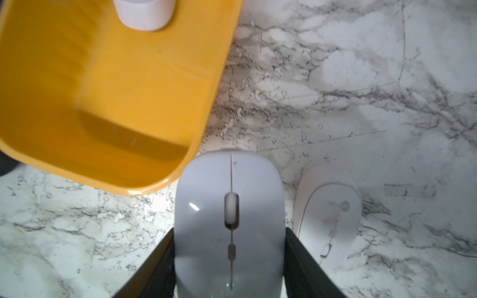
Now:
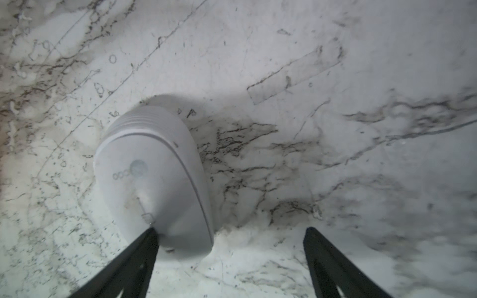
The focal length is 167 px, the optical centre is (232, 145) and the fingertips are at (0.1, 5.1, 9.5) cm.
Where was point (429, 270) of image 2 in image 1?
out of view
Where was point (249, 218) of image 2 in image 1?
[355, 255]
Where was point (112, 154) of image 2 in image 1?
[334, 191]
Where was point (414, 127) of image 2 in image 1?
[452, 247]
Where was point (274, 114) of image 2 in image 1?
[392, 205]
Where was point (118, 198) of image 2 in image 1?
[323, 214]
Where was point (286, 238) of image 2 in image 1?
[370, 276]
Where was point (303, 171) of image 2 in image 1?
[394, 242]
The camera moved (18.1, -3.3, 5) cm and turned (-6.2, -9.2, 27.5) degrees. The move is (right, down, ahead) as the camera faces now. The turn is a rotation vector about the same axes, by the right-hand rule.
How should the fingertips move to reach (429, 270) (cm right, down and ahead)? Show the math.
In image 1: out of view, so can't triangulate
Estimated depth ~ 10.0 cm
Right of the camera ~ 11.8 cm
Down from the camera ~ 7.0 cm
Offset = (right, down, depth) - fingertips = (11.8, 7.0, 10.0) - (0.1, 5.1, 9.5) = (11.7, 1.9, 0.5) cm
If I closed now, would that point be between the fingertips? no
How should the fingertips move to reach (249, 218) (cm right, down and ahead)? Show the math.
In image 1: (355, 255)
Lens distortion: small
With the camera's turn undone = (355, 255) rotated by (6.2, 9.2, -27.5) degrees = (434, 165)
Disparity in x = 434 - 249 = 185 px
Pixels from centre = 434 - 232 = 202 px
Depth = (focal length * move right - pixels from centre * move ahead) / disparity = (167 * 18.1 - 202 * 5) / 185 = (3022.7 - 1010) / 185 = 2012.7 / 185 = 10.9 cm
Right of the camera ~ 1.1 cm
Down from the camera ~ 4.5 cm
Offset = (right, down, depth) - fingertips = (1.1, 4.5, 10.9) - (0.1, 5.1, 9.5) = (1.0, -0.6, 1.4) cm
If I closed now, would that point be between the fingertips? no
